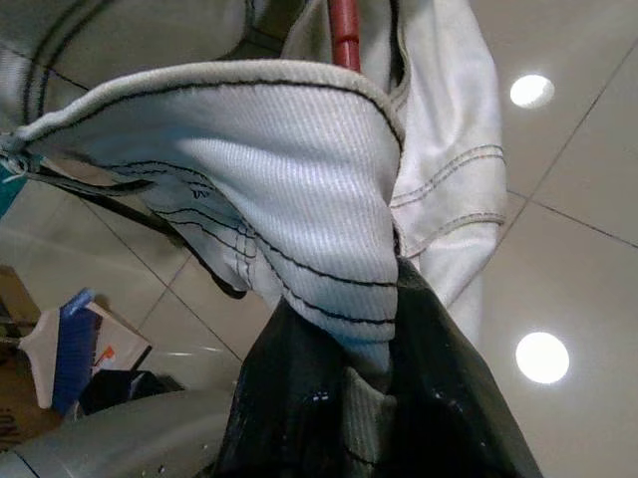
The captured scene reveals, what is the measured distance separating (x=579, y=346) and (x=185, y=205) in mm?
709

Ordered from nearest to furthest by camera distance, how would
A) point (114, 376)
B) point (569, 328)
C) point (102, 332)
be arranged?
point (569, 328)
point (114, 376)
point (102, 332)

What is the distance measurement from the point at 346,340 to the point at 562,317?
72.2 cm

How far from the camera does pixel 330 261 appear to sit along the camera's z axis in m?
0.056

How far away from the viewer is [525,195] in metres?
0.732

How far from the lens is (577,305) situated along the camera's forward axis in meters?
0.651

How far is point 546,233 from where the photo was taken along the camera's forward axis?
2.296ft

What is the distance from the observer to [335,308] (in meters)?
0.058

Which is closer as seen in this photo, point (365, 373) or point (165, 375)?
point (365, 373)

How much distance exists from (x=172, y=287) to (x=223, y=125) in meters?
1.016

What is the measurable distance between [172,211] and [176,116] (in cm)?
6.6

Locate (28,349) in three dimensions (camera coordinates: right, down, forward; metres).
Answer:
(-0.634, 0.247, 0.880)

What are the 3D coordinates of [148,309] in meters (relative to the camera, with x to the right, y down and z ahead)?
(-0.426, 0.183, 1.008)

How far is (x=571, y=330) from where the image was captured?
64.4 centimetres

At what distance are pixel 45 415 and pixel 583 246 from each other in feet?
3.731

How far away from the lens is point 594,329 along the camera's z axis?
0.632m

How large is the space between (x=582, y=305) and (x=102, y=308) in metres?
1.036

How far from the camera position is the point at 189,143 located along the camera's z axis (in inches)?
2.71

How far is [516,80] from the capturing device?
807 millimetres

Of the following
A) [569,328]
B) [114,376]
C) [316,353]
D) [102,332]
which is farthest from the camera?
[102,332]

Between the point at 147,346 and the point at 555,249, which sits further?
the point at 147,346

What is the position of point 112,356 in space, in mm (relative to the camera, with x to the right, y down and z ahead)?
(-502, 292, 978)

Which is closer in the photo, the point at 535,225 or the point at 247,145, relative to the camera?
the point at 247,145
